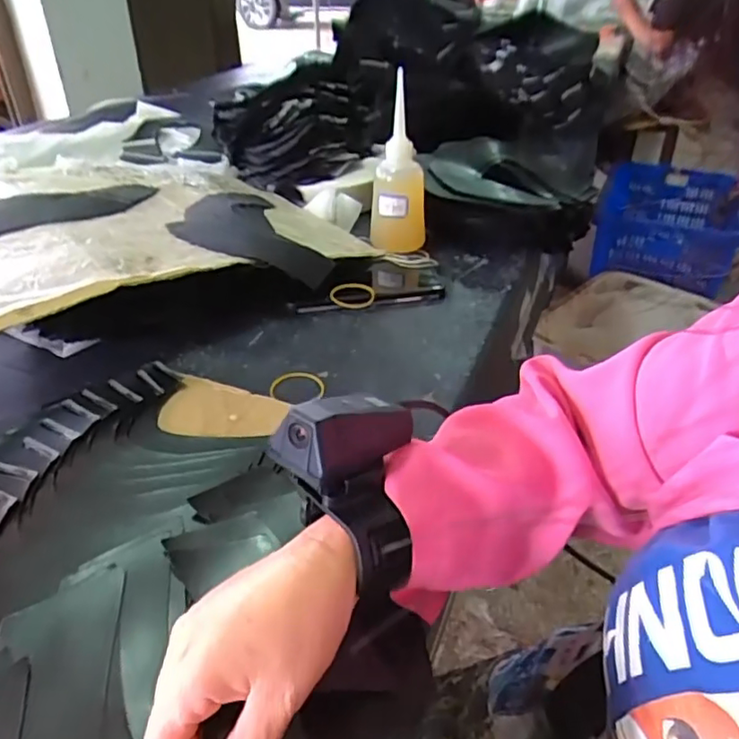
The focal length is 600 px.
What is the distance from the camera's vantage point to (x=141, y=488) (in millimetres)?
381

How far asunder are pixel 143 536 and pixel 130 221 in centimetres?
35.8

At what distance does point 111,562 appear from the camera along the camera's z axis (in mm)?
334

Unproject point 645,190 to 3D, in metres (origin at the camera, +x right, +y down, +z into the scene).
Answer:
(1.102, -0.715, 2.386)

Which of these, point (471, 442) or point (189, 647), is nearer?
point (189, 647)

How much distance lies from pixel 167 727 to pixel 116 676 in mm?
68

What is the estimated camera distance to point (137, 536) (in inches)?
13.77

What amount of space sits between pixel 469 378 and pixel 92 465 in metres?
0.293

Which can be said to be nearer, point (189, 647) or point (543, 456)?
point (189, 647)

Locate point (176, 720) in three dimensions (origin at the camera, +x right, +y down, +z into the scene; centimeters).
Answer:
(-7.4, 13.5, 23.0)

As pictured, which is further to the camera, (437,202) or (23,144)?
(23,144)

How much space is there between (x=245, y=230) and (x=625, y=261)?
1679mm

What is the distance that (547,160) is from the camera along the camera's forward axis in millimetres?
1097

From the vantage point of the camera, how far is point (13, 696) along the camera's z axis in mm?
273

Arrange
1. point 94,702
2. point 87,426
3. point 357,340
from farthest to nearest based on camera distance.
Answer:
point 357,340, point 87,426, point 94,702

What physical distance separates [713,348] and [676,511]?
8.4 centimetres

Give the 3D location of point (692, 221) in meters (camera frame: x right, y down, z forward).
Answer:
(1.204, -0.553, 2.223)

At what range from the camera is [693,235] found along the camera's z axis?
6.514ft

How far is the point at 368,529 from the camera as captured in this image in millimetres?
257

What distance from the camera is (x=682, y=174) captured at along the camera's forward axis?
8.161 ft

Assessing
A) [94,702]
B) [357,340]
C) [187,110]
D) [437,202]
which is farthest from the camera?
[187,110]

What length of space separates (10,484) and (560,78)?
3.560 ft

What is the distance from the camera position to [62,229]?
548 mm
